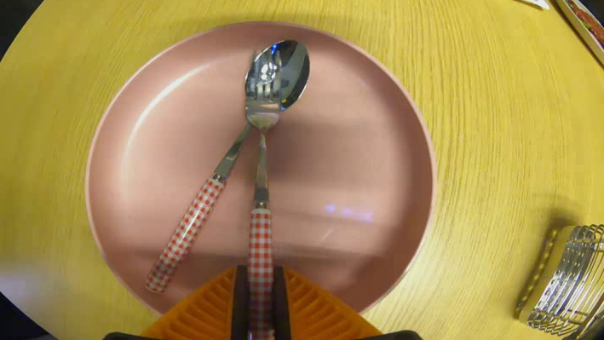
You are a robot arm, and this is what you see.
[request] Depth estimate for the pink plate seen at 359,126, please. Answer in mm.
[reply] Depth: 166 mm.
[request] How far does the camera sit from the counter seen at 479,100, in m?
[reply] I'd estimate 0.174 m.
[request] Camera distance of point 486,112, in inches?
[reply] Maybe 6.8 in.
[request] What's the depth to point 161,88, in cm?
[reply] About 16.6 cm.
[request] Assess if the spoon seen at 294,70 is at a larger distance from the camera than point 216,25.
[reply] No.
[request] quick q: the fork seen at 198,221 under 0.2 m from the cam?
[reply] Yes.
